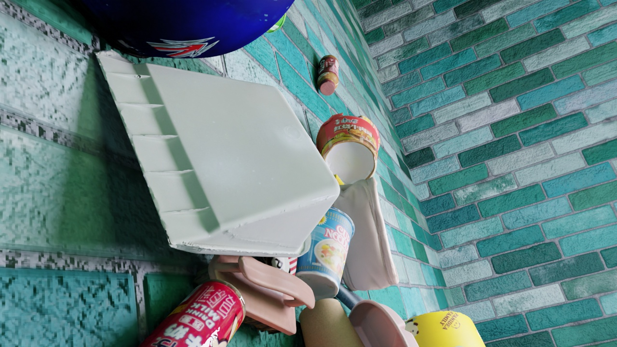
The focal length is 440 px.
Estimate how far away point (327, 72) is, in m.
1.188
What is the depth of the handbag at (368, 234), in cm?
84.3
